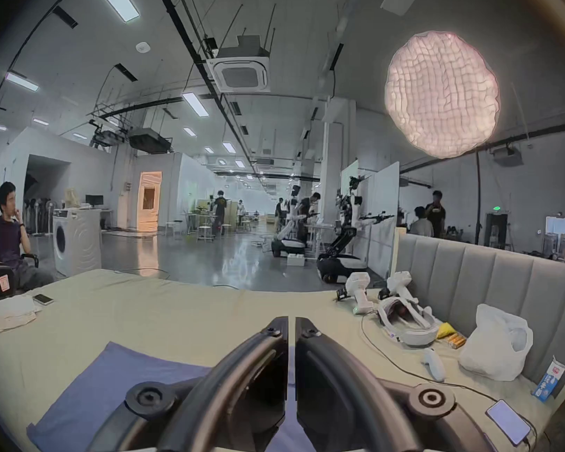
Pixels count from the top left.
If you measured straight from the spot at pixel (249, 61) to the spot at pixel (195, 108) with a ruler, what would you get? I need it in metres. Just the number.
2.29

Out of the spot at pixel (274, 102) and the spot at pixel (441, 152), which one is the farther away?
spot at pixel (274, 102)

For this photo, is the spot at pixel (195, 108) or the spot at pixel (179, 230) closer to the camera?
spot at pixel (195, 108)

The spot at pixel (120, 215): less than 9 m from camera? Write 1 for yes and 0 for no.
1

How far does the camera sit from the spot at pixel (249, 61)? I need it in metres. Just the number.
2.36

